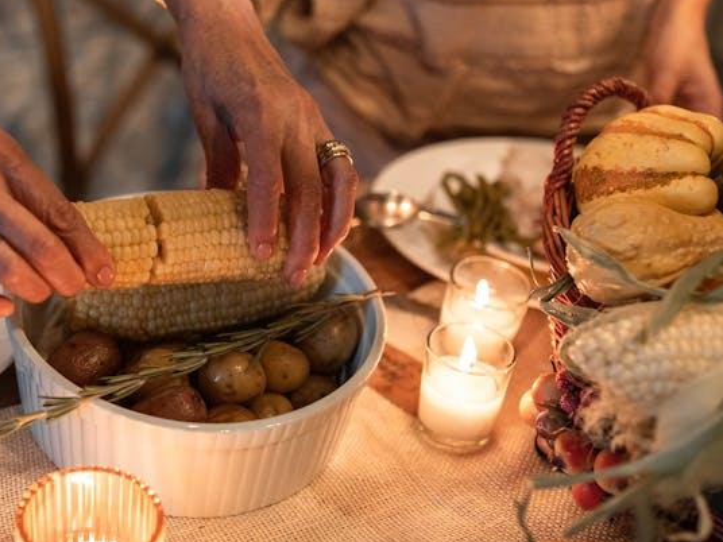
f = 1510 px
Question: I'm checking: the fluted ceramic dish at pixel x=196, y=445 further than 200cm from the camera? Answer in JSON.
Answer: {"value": false}

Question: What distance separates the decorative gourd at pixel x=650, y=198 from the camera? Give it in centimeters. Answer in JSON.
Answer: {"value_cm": 85.2}

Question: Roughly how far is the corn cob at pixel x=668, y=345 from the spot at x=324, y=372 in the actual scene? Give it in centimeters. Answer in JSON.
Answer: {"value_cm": 24.7}

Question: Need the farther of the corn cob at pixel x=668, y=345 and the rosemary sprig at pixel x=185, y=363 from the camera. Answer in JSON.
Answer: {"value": "rosemary sprig"}

